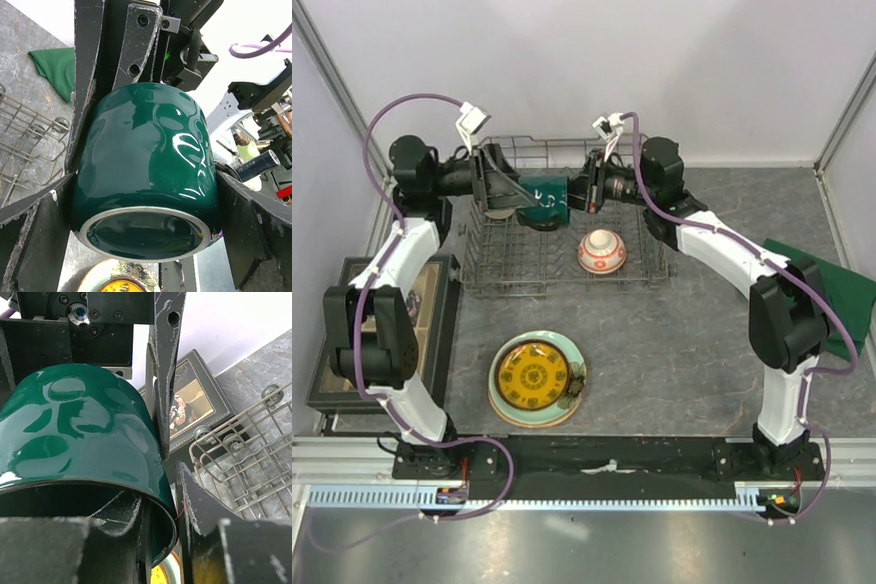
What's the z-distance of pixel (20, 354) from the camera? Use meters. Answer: Roughly 0.184 m
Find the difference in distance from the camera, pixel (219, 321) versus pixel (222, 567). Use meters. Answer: Roughly 0.573 m
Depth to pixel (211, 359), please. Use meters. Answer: Roughly 0.680 m
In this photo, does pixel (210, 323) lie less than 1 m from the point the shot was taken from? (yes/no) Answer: Yes
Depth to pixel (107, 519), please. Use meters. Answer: Roughly 0.078 m
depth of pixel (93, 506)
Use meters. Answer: Roughly 0.159 m
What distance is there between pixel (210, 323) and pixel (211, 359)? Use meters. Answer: Roughly 0.092 m
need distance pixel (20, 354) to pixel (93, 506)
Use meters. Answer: Roughly 0.109 m
